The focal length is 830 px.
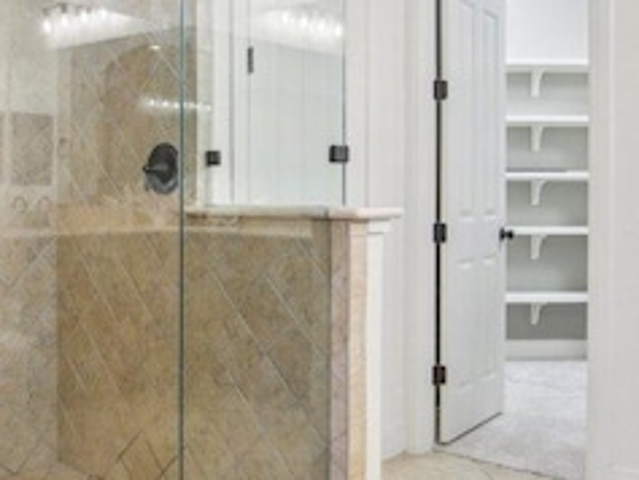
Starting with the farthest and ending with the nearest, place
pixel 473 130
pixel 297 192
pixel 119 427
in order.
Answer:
pixel 473 130, pixel 297 192, pixel 119 427

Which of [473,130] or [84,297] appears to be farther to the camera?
[473,130]

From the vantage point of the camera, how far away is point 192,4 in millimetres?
2606

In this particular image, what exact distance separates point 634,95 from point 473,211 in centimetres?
102

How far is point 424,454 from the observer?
12.2 feet

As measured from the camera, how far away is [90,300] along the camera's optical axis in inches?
101

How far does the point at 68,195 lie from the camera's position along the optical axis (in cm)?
258

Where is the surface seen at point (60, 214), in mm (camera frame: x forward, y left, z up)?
(2583, 836, 85)

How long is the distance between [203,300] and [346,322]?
41 cm

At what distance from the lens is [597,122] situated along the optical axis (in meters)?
3.21

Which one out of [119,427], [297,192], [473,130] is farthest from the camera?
[473,130]

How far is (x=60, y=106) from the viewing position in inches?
102

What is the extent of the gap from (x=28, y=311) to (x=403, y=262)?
5.57 feet

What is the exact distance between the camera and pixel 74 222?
258 centimetres

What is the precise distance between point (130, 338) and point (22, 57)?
100cm

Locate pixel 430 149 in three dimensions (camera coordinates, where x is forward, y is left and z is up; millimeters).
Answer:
(3691, -476, 406)

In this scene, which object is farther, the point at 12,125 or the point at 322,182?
the point at 322,182

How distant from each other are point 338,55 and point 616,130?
107 centimetres

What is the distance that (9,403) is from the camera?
2.59 metres

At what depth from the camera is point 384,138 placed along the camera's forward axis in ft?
11.7

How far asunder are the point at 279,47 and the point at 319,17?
0.21 m

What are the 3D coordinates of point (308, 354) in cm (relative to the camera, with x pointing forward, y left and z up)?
(239, 4, -33)

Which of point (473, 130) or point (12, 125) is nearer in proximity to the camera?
point (12, 125)
